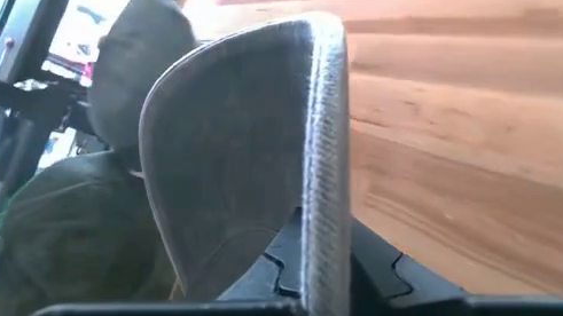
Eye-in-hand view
**Question:** Between point (399,29) and point (513,228), which is at greater depth?
**Answer:** Point (399,29).

**Question:** I need to know: is point (282,8) nearer the camera than point (532,6) is?
**Answer:** No.

**Question:** what depth is point (354,86) at
I need it in centimetres. Round it. Write numbers in words.
**Answer:** Thirty-six centimetres.

